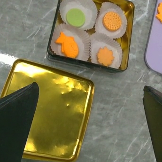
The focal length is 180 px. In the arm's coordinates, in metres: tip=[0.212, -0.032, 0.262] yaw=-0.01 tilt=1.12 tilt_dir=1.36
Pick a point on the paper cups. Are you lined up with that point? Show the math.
Paper cups: at (81, 9)
Where the gripper would land if lowered vertically: (49, 98)
Offset right in the image ≈ 0.057 m
Offset up in the image ≈ 0.201 m
Image right, in the arm's axes = (cos(yaw), sin(yaw)) = (cos(-0.01), sin(-0.01)) = (1.000, -0.010)
Image up, in the arm's axes = (-sin(yaw), cos(yaw)) = (0.010, 1.000)
Move = offset right × image right + offset up × image up = 0.057 × (1.000, -0.010) + 0.201 × (0.010, 1.000) = (0.059, 0.200) m
New position = tip + move = (0.212, -0.032) + (0.059, 0.200) = (0.271, 0.168) m
Distance to move = √(0.059² + 0.200²) = 0.209 m
Lined up (within 0.02 m)? 0.209 ≥ 0.02, so no
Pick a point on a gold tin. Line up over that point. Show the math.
Gold tin: at (129, 7)
Where the gripper would land if lowered vertically: (49, 98)
Offset right in the image ≈ 0.164 m
Offset up in the image ≈ 0.213 m
Image right, in the arm's axes = (cos(yaw), sin(yaw)) = (cos(-0.01), sin(-0.01)) = (1.000, -0.010)
Image up, in the arm's axes = (-sin(yaw), cos(yaw)) = (0.010, 1.000)
Move = offset right × image right + offset up × image up = 0.164 × (1.000, -0.010) + 0.213 × (0.010, 1.000) = (0.166, 0.211) m
New position = tip + move = (0.212, -0.032) + (0.166, 0.211) = (0.378, 0.179) m
Distance to move = √(0.166² + 0.211²) = 0.268 m
Already lined up (within 0.02 m)? 0.268 ≥ 0.02, so no
